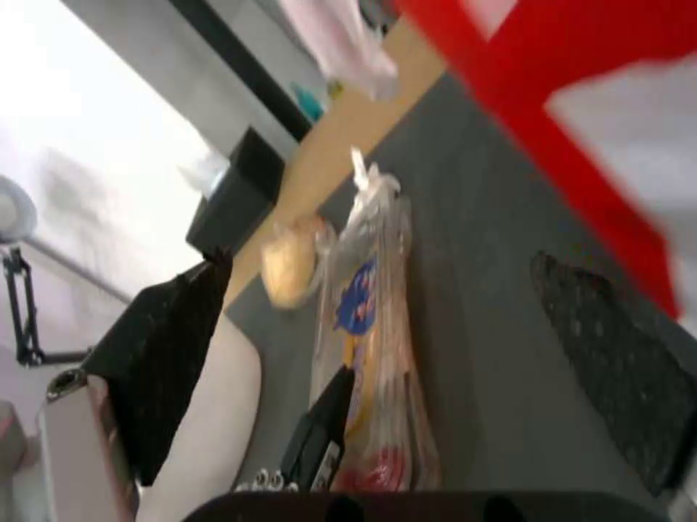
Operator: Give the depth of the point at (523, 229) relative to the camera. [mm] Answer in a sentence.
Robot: The point at (523, 229) sits about 247 millimeters away.
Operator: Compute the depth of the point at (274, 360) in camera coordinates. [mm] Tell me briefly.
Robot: Depth: 419 millimeters.
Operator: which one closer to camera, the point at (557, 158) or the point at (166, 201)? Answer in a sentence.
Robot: The point at (557, 158) is nearer the lens.
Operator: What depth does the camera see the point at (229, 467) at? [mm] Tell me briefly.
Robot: About 360 millimeters.
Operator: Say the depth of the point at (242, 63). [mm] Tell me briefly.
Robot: 785 millimeters, roughly.
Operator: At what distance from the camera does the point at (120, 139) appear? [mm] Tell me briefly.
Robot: 744 millimeters or so.
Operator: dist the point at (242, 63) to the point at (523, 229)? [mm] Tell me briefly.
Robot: roughly 720 millimeters
